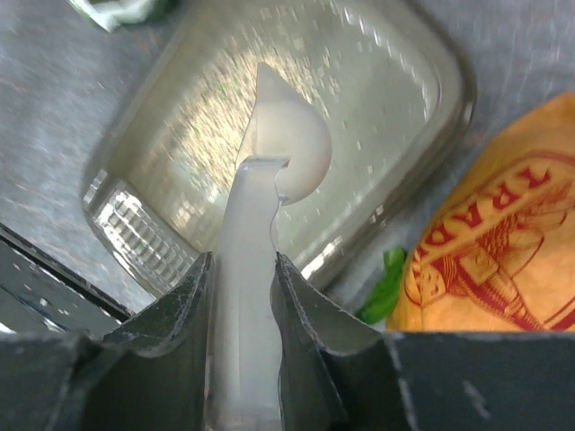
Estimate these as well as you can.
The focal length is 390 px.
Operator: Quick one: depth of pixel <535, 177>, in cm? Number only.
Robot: 26.0
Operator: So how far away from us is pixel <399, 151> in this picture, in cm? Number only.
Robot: 39.3
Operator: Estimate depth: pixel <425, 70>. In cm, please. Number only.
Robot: 36.7
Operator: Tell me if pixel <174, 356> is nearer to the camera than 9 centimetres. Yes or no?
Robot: Yes
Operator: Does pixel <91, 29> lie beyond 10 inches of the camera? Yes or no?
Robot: Yes
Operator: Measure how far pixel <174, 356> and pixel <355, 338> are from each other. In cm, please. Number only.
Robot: 3.4
